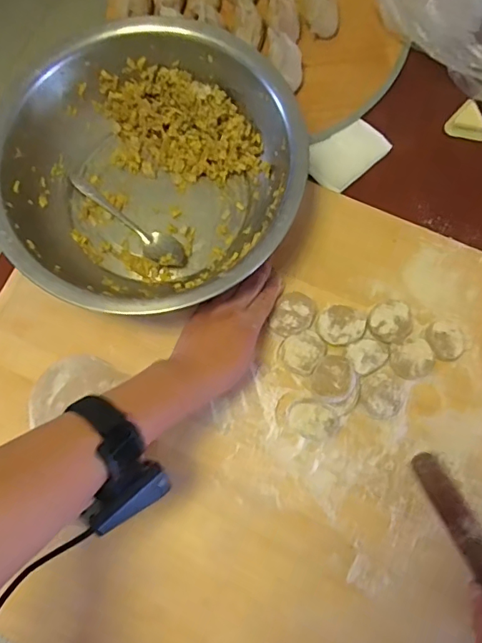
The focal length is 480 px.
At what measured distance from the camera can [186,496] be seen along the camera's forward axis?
465 millimetres

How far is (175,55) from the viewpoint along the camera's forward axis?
0.531m

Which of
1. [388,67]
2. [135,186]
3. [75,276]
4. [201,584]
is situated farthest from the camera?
[388,67]

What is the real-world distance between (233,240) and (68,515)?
32.9 cm

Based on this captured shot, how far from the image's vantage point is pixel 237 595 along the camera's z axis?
0.441 m

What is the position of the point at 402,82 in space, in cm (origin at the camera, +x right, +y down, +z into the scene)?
(20.4, -30.2, 62.9)

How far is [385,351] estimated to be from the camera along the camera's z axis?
0.491 m

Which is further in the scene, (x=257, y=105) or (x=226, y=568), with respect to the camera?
(x=257, y=105)

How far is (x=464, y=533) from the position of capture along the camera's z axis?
41.6 cm

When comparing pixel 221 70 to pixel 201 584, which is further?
pixel 221 70

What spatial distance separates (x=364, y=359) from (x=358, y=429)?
7.1 cm

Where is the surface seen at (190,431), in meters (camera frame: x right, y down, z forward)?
(-0.051, 0.112, 0.483)

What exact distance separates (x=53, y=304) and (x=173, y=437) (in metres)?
0.189

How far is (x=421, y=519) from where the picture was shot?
455 millimetres

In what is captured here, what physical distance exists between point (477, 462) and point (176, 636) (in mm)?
330

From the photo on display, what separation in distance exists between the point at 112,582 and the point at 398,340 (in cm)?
36.1

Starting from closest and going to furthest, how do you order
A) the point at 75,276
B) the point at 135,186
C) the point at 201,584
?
the point at 201,584 < the point at 75,276 < the point at 135,186

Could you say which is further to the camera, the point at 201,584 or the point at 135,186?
the point at 135,186

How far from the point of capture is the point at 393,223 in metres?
0.541

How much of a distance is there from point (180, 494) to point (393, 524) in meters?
0.207

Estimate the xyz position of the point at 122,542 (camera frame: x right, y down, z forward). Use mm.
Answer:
(-112, 208, 446)

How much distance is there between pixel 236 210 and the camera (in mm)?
546

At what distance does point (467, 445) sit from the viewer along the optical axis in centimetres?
47.3
